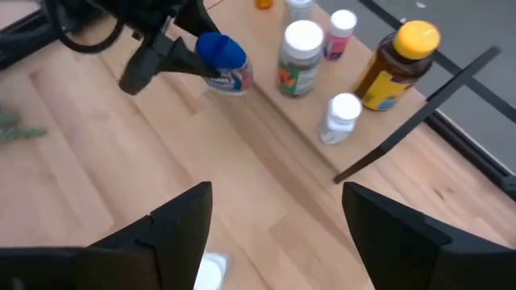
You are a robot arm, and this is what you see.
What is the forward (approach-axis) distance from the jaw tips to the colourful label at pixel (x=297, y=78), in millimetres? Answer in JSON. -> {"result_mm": 299}
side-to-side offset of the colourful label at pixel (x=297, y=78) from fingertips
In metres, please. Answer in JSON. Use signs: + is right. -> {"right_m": 0.051}
